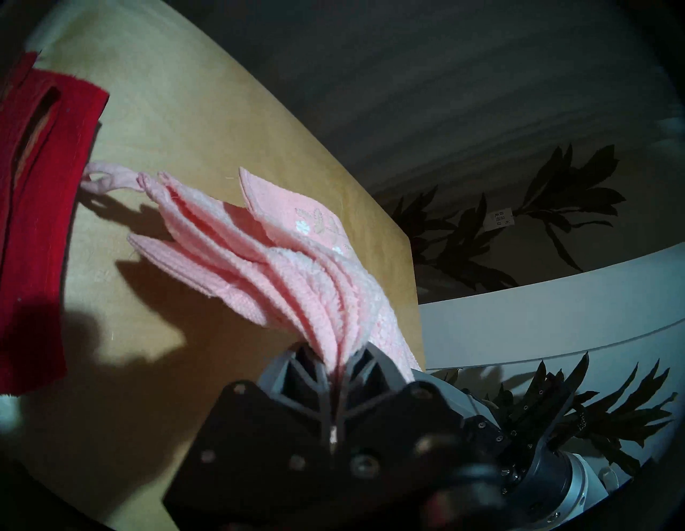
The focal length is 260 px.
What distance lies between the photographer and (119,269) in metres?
0.145

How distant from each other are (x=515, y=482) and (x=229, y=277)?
0.684 ft

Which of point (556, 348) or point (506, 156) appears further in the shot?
point (506, 156)

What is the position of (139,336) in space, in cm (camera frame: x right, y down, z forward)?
(-12.4, 4.5, 14.7)

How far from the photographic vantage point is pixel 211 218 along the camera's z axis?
12.2 centimetres

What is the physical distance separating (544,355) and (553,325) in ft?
0.278

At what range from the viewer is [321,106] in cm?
87.9

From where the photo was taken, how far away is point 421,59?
0.715 m

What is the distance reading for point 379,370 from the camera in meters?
0.094

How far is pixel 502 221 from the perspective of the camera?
1.050 metres

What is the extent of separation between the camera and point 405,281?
600mm

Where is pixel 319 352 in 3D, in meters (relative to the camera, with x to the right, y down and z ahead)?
(-0.008, 0.036, 0.105)

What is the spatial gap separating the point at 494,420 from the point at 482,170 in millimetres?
1260

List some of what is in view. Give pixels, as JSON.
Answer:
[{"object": "red towel", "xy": [33, 207]}]

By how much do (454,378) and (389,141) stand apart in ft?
3.749

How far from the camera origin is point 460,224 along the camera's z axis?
1098 mm

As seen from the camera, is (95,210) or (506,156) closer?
(95,210)
